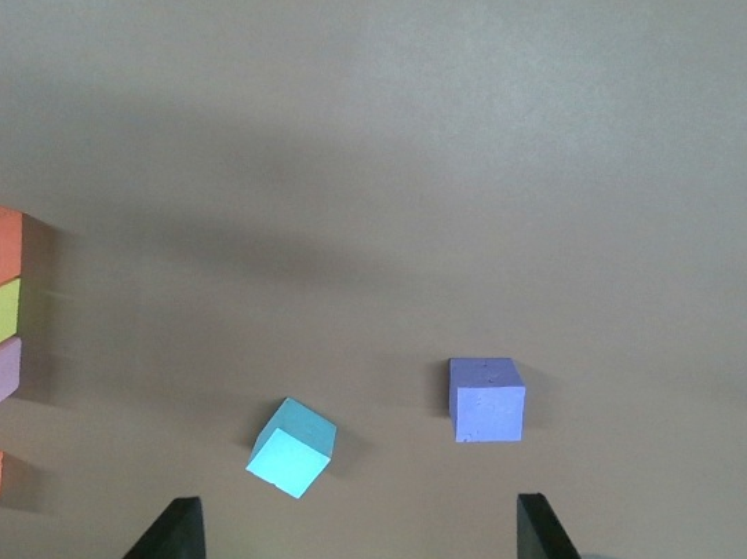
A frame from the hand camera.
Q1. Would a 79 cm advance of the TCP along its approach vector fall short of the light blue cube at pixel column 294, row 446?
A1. no

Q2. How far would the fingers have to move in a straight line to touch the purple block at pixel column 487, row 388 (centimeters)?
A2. About 33.2 cm.

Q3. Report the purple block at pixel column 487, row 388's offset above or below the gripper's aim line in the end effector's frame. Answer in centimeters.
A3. The TCP, moving up or down in the gripper's frame to center on the purple block at pixel column 487, row 388, needs to go 5.1 cm down.

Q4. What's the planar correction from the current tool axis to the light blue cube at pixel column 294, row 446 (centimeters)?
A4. It's 8.3 cm to the left and 11.1 cm down.

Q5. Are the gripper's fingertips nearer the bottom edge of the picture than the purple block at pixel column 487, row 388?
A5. Yes.

